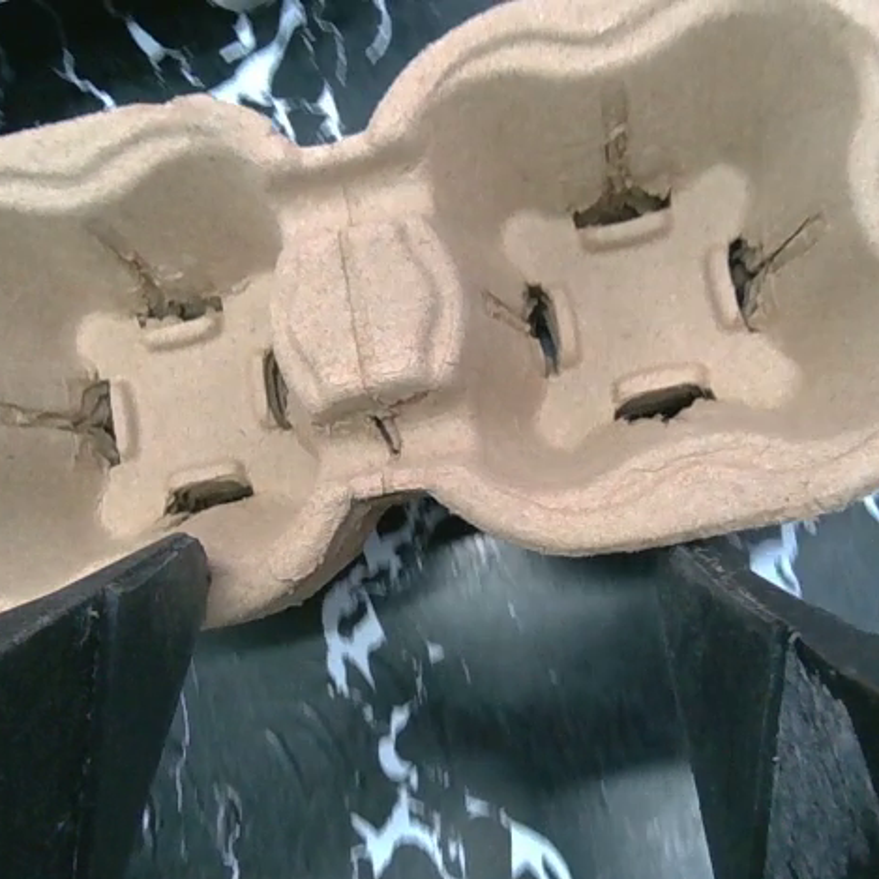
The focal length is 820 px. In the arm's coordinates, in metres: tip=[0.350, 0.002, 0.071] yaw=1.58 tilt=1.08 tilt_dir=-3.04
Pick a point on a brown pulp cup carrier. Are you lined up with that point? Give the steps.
Brown pulp cup carrier: at (591, 308)
Spot straight below the gripper: (475, 573)
Gap right in the picture ≈ 0.032 m
Gap up in the picture ≈ 0.044 m
Picture right, in the arm's axes = (cos(yaw), sin(yaw)) = (cos(1.58), sin(1.58)) = (-0.009, 1.000)
Picture up, in the arm's axes = (-sin(yaw), cos(yaw)) = (-1.000, -0.009)
Move = gap right × picture right + gap up × picture up = 0.032 × (-0.009, 1.000) + 0.044 × (-1.000, -0.009) = (-0.044, 0.032) m
Target = tip + move = (0.350, 0.002) + (-0.044, 0.032) = (0.306, 0.034) m
Distance to move = √((-0.044)² + 0.032²) = 0.054 m
Lined up (within 0.02 m)? 0.054 ≥ 0.02, so no
